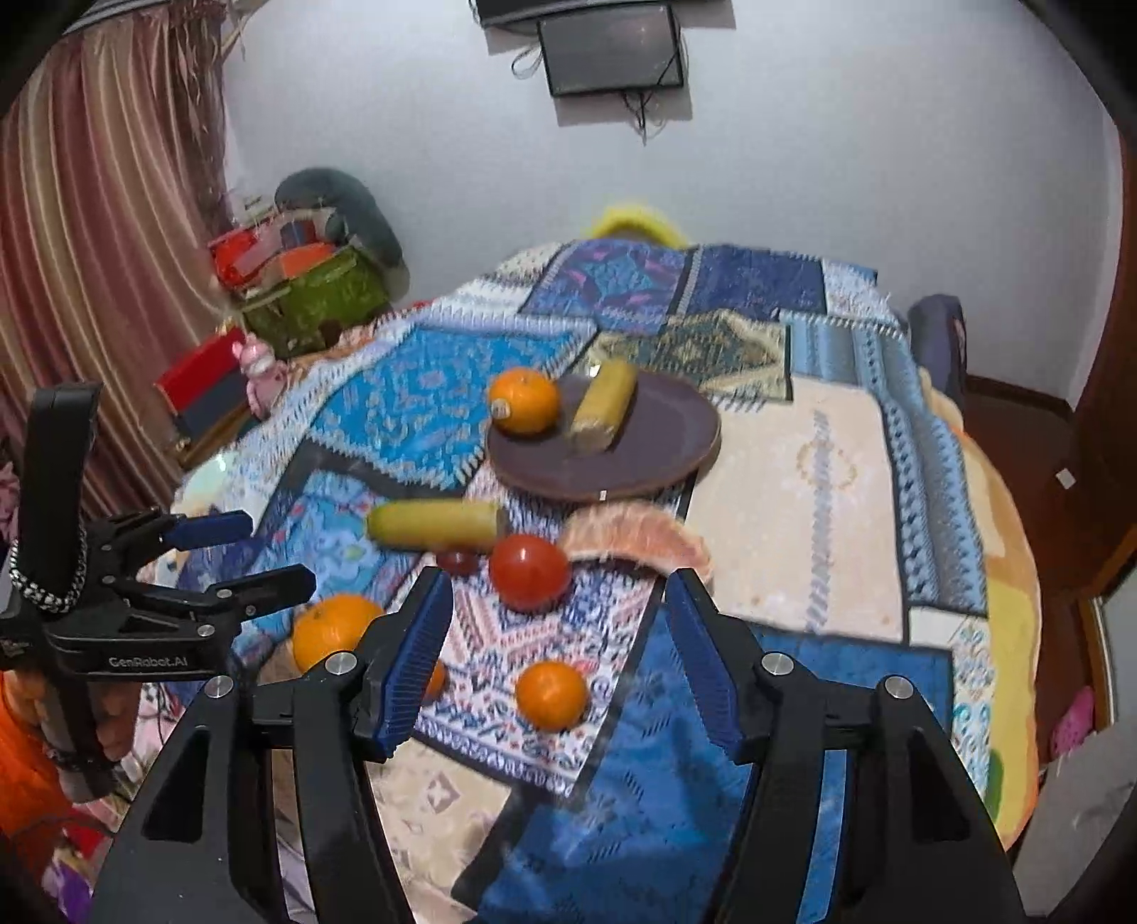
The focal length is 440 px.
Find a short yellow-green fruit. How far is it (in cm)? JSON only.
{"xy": [605, 406], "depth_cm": 34.8}
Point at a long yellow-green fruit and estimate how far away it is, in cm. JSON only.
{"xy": [438, 524], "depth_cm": 29.5}
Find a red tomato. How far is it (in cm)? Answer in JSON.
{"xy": [530, 573], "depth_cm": 24.4}
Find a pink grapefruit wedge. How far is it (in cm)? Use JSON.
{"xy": [633, 537], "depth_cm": 26.4}
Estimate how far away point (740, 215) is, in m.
1.105
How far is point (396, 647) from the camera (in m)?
0.078
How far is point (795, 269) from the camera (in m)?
0.521
